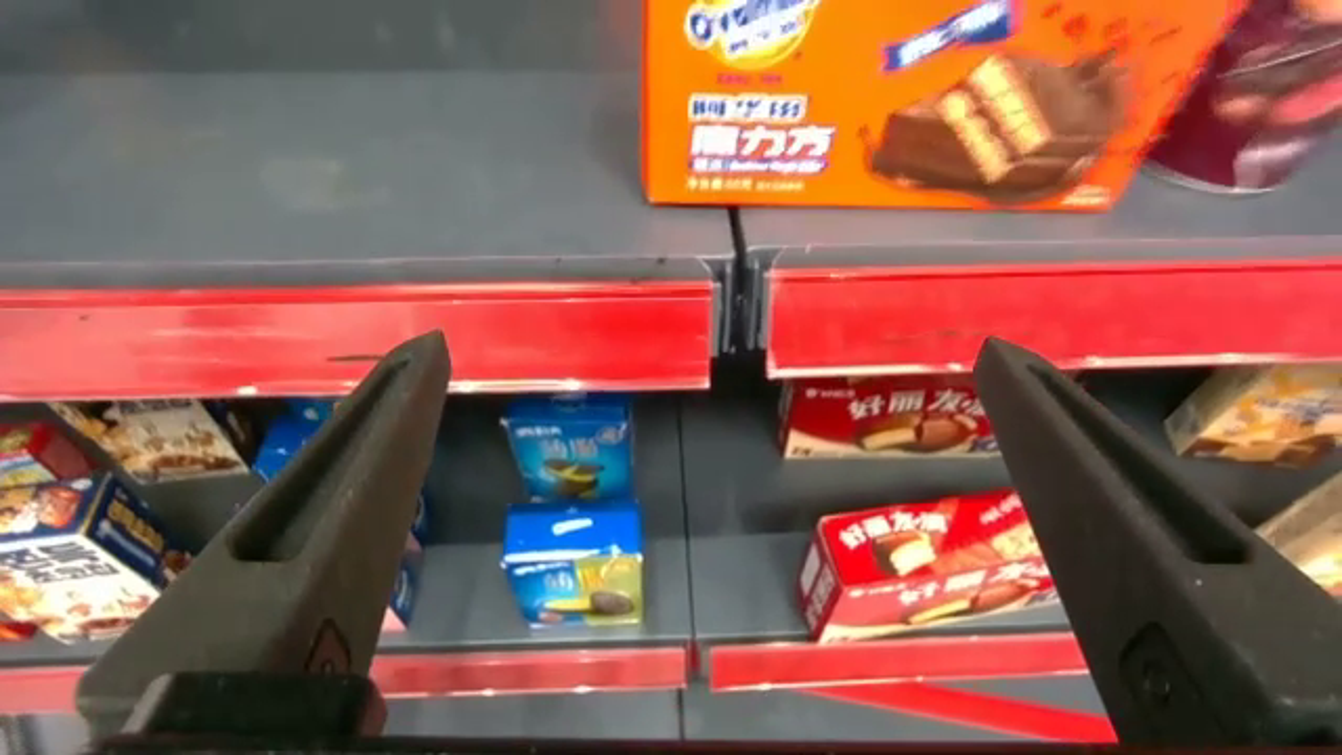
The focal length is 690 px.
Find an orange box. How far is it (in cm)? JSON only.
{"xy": [877, 103], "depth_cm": 22.3}
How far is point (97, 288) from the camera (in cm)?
23.9
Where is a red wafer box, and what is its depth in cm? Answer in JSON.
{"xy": [915, 565], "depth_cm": 48.2}
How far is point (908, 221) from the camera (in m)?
0.249
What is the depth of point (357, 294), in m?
0.235
